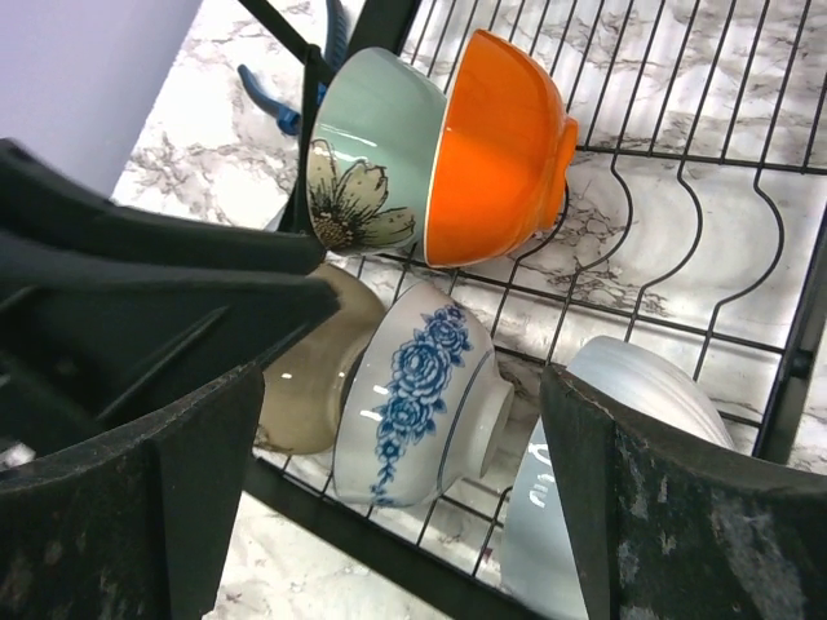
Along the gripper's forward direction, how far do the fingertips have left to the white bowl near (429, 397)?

about 2.8cm

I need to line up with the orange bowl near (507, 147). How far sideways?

right: 4.4cm

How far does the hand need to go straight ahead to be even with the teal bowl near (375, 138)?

about 14.5cm

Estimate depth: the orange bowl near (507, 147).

about 21.5cm

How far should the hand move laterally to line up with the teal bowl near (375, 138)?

left: 1.4cm

